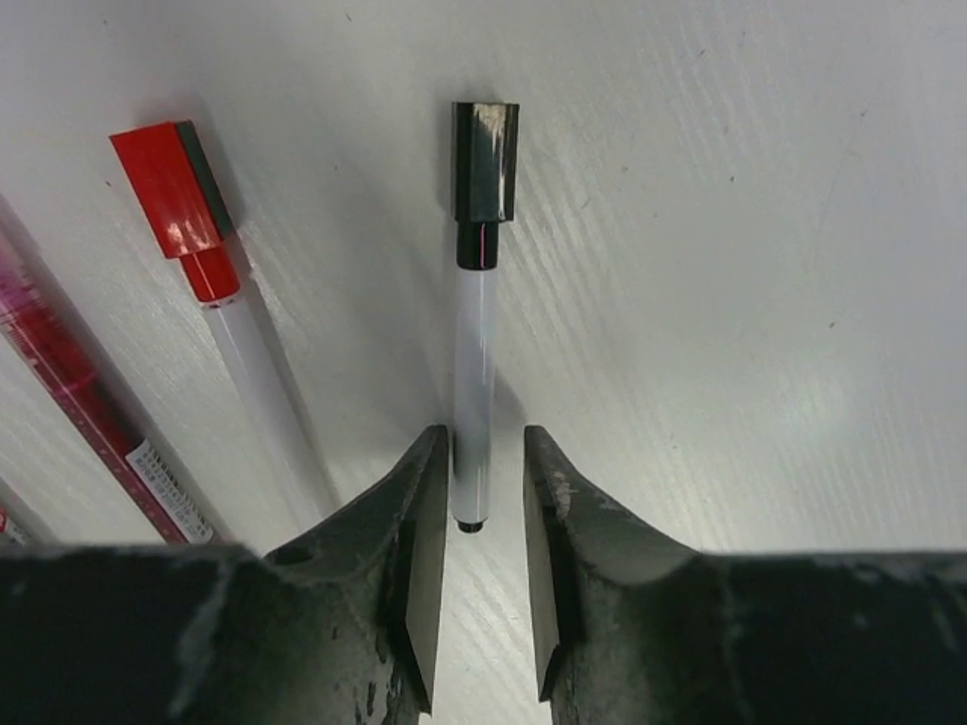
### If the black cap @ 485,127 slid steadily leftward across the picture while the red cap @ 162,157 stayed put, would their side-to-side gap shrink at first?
Yes.

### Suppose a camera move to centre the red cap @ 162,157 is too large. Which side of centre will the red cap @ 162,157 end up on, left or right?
Right.

